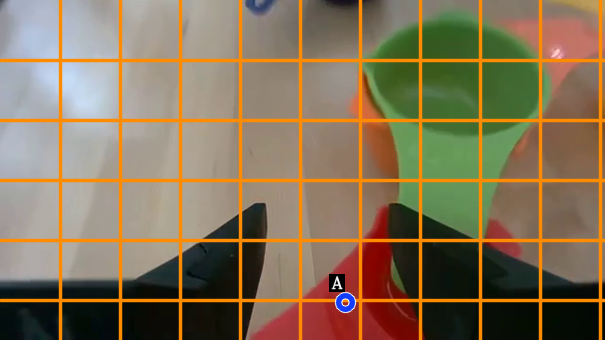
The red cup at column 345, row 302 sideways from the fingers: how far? Right: 0.008m
